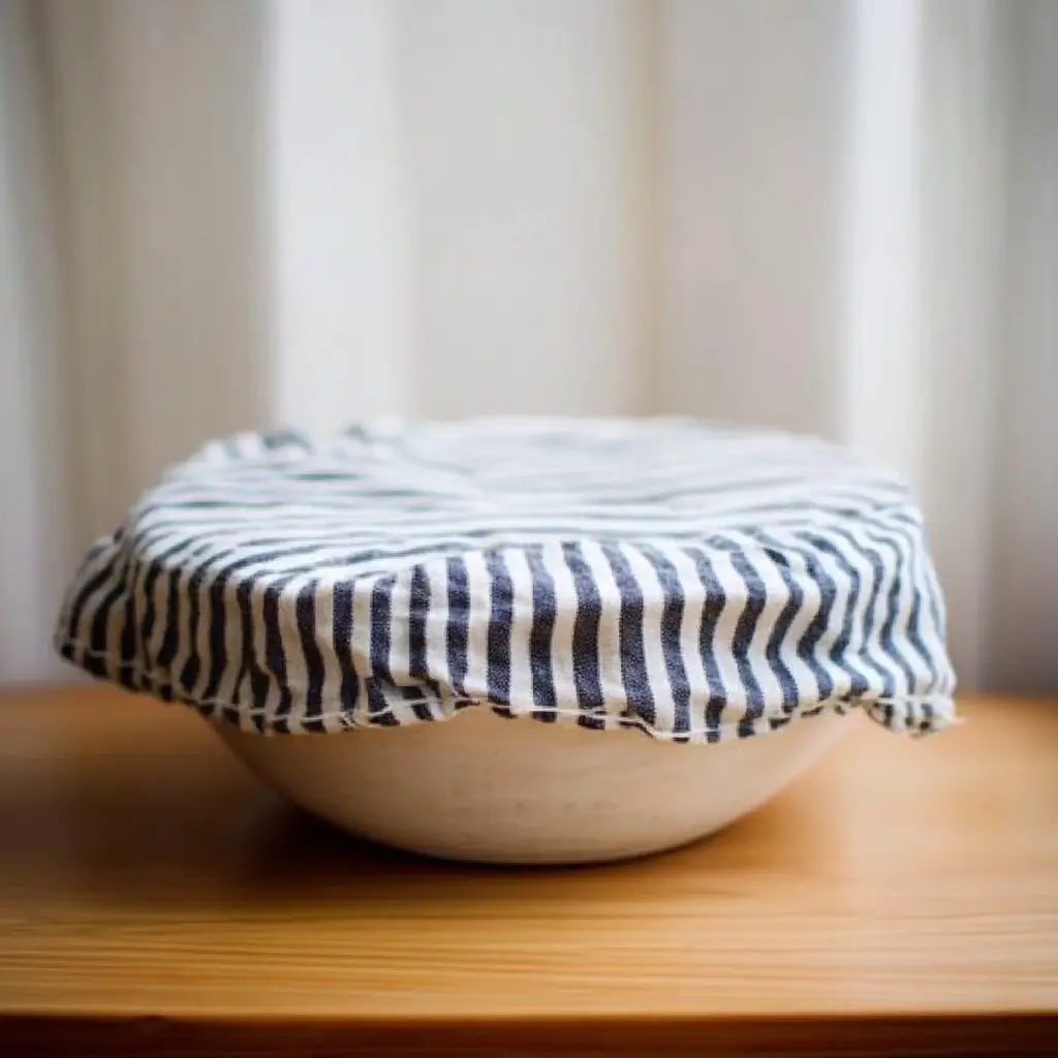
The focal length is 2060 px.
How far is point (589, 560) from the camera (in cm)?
57.2
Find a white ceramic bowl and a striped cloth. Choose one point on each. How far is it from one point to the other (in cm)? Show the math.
White ceramic bowl: at (527, 785), depth: about 57.9 cm
Striped cloth: at (520, 584), depth: about 55.8 cm
Offset across the image: about 5.7 cm
Depth offset = 57.9 - 55.8 = 2.1 cm
Straight-line distance = sqrt(offset across the image^2 + depth offset^2) = sqrt(5.7^2 + 2.1^2) = 6.1 cm
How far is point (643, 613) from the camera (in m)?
0.558
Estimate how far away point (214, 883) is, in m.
0.623
